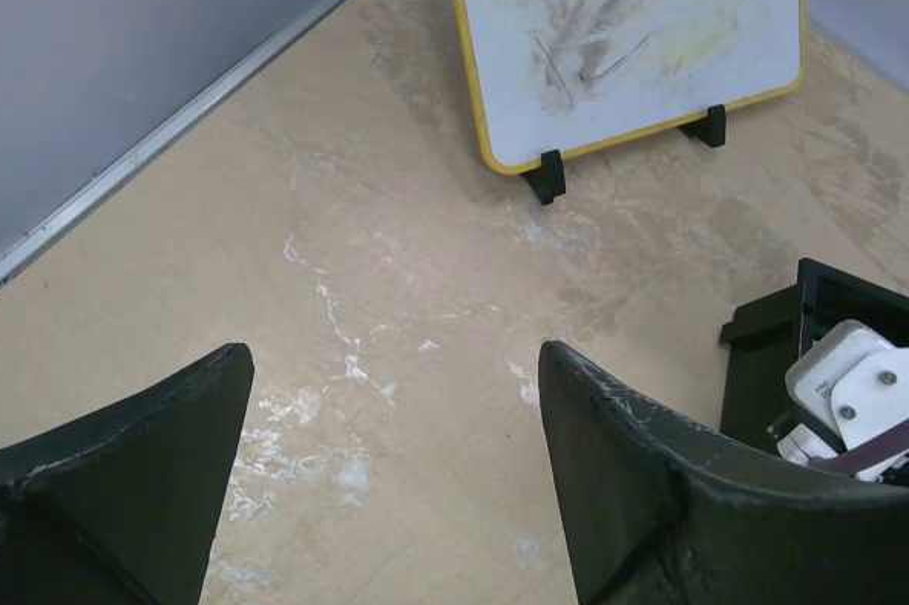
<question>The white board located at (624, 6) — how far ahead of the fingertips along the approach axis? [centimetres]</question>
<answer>I'd say 31.6 centimetres.</answer>
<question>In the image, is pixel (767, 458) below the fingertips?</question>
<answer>Yes.</answer>
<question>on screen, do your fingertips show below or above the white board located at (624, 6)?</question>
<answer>In the shot, the fingertips are below the white board located at (624, 6).</answer>
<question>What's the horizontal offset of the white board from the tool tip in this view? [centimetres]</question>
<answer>It's 14.6 centimetres to the right.</answer>
